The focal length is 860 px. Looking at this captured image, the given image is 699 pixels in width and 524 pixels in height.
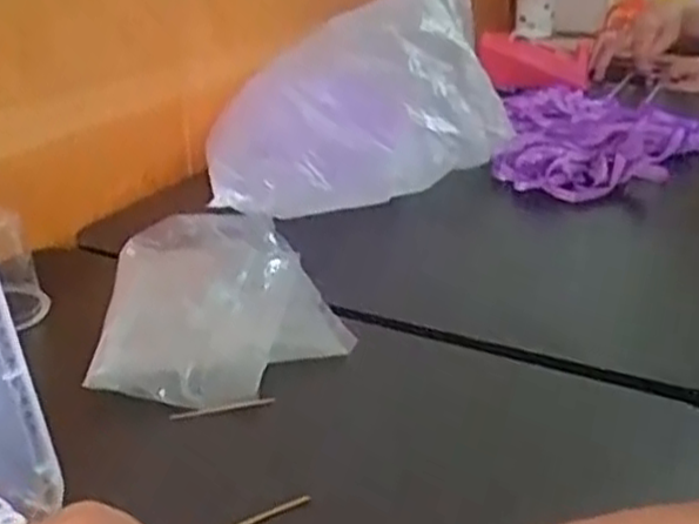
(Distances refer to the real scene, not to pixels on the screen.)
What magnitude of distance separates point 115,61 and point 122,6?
5.0 centimetres

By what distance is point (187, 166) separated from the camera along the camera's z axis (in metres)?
0.803

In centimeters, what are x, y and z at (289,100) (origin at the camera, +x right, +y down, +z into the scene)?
(-5.0, -13.6, 72.1)

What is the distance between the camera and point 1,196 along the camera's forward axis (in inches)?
29.09

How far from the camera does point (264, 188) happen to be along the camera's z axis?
661 millimetres

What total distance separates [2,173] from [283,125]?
24.5cm

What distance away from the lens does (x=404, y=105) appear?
0.719 m

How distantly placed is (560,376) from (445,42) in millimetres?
393

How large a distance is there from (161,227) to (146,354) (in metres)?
0.175

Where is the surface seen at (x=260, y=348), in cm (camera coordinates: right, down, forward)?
(-5.3, 5.2, 51.5)

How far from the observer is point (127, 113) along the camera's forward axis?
804mm

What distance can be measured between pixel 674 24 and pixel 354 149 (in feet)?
3.538

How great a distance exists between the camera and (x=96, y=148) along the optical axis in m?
0.762

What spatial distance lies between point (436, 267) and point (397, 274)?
37 millimetres

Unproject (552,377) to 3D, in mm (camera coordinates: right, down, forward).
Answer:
(121, 69, 508)

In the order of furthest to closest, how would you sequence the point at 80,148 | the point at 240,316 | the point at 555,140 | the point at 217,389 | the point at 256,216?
1. the point at 555,140
2. the point at 80,148
3. the point at 256,216
4. the point at 240,316
5. the point at 217,389

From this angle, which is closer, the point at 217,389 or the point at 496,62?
the point at 217,389

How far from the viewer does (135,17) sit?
2.590 ft

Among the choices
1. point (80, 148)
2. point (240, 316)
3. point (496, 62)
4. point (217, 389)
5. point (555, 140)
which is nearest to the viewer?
point (217, 389)

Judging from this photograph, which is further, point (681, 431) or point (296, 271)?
point (296, 271)

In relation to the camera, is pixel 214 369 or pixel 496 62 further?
pixel 496 62

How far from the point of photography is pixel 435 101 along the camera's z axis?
0.726 metres

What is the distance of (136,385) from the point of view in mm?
470
